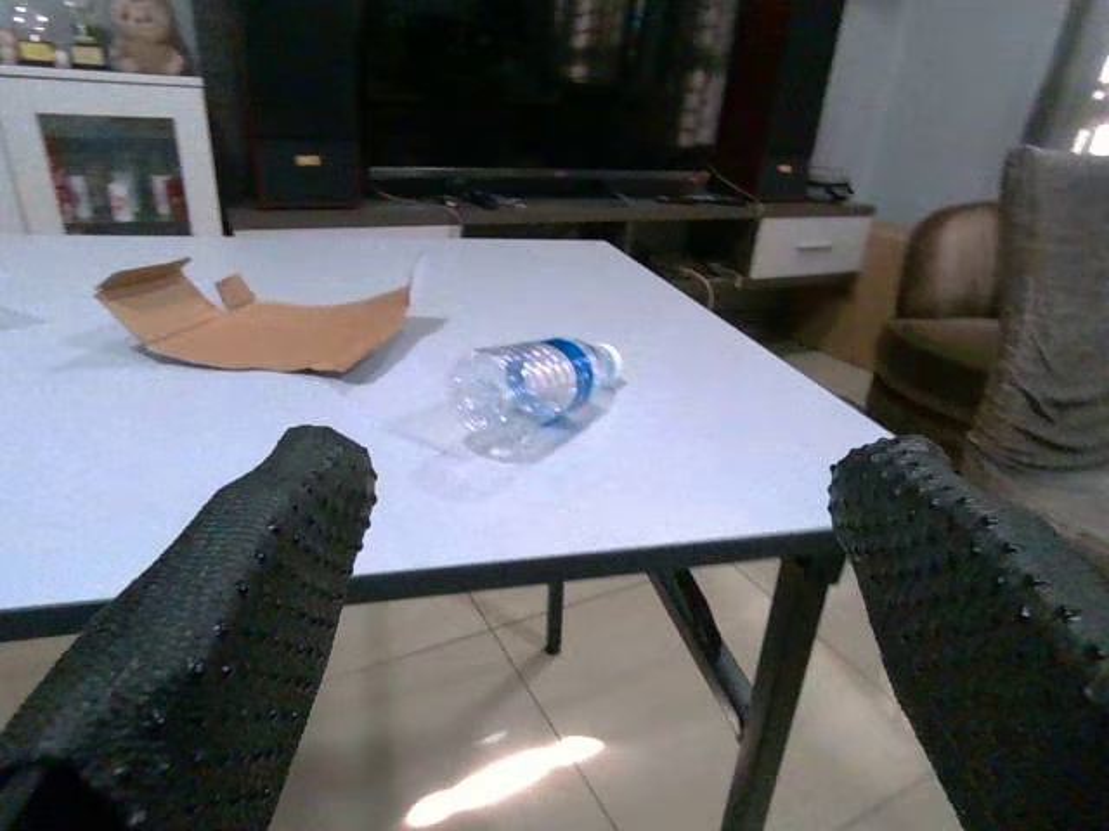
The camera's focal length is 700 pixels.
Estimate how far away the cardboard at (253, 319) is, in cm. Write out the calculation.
Actual size ≈ 20.1 cm
Endpoints: (102, 301), (390, 337)
Apparent size = √((390 − 102)² + (337 − 301)²) = 290 px
Distance from the camera = focal length × actual size ÷ apparent size = 700 × 20.1 ÷ 290 = 48.5 cm
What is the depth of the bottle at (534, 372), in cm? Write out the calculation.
Actual size ≈ 5.3 cm
Endpoints: (530, 341), (542, 424)
Apparent size = √((542 − 530)² + (424 − 341)²) = 84 px
Distance from the camera = focal length × actual size ÷ apparent size = 700 × 5.3 ÷ 84 = 44.2 cm
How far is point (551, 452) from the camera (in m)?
0.416
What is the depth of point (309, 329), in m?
0.552
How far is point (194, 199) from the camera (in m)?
1.375
